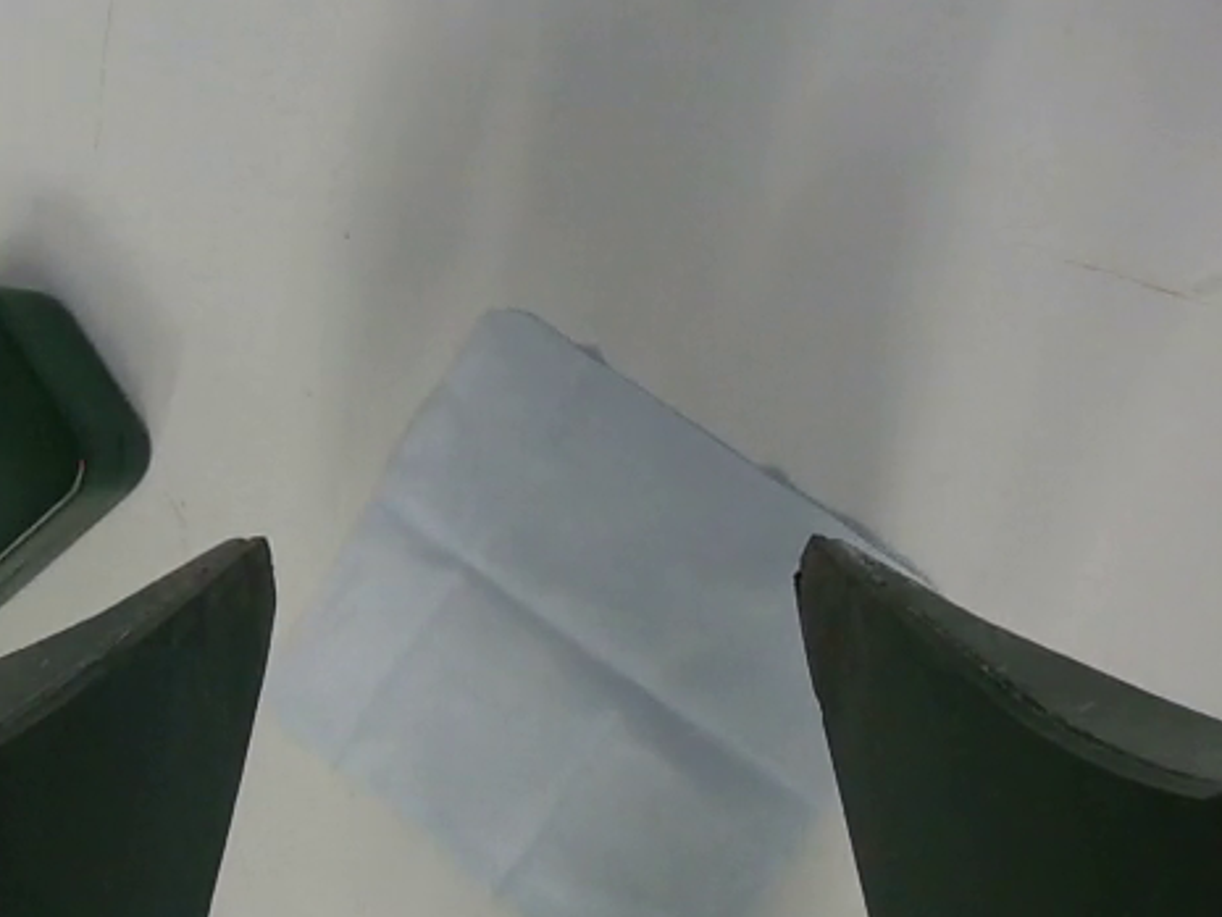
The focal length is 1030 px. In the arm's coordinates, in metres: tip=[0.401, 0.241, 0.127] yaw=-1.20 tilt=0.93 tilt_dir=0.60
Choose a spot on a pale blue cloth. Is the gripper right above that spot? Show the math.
Pale blue cloth: at (547, 655)
Spot straight below the gripper: (669, 516)
Error right in the picture ≈ -0.032 m
Error up in the picture ≈ -0.036 m
Picture right, in the arm's axes = (cos(yaw), sin(yaw)) = (cos(-1.20), sin(-1.20)) = (0.362, -0.932)
Picture up, in the arm's axes = (-sin(yaw), cos(yaw)) = (0.932, 0.362)
Move = error right × picture right + error up × picture up = -0.032 × (0.362, -0.932) + (-0.036) × (0.932, 0.362) = (-0.045, 0.017) m
Target = tip + move = (0.401, 0.241) + (-0.045, 0.017) = (0.356, 0.258) m
Distance to move = √((-0.045)² + 0.017²) = 0.048 m
Lined up (within 0.02 m)? 0.048 ≥ 0.02, so no
